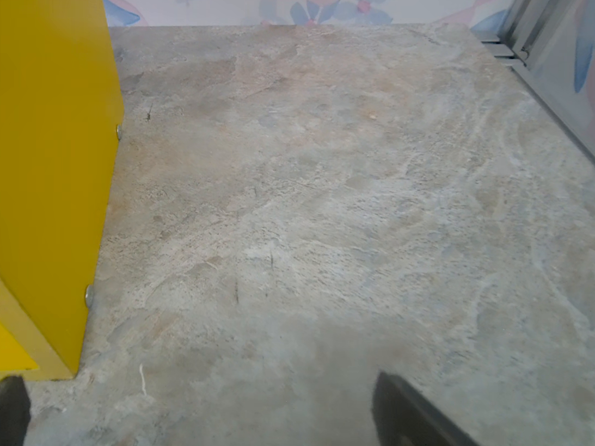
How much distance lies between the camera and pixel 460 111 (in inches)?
12.65

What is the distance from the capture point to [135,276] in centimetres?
18.6

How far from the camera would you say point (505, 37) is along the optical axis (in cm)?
45.5

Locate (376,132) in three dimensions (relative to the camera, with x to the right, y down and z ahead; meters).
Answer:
(0.054, -0.064, 0.293)

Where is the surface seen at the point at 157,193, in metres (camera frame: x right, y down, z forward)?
(-0.092, -0.017, 0.224)

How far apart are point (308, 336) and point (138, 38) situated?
32.6 cm

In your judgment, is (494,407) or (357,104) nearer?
(494,407)

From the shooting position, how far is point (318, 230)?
228mm

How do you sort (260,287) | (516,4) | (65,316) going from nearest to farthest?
(65,316), (260,287), (516,4)

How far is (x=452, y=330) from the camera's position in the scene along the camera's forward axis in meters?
0.206

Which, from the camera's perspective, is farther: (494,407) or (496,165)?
(496,165)

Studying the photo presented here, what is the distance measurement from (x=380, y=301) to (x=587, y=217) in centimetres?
14.5

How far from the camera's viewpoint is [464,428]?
7.08 inches

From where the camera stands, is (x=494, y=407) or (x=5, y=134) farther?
(x=494, y=407)

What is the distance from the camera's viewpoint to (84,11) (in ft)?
0.553

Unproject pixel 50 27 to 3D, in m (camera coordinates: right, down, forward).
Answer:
(-0.102, -0.076, 0.126)

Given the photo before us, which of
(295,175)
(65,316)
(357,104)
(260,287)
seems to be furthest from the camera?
(357,104)

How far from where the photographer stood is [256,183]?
0.799 ft

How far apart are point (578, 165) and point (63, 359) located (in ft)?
1.083

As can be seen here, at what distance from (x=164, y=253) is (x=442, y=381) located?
0.143 metres

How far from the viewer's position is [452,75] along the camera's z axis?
1.164 ft

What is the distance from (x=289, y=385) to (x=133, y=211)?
127 mm

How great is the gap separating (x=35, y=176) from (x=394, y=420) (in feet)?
0.424
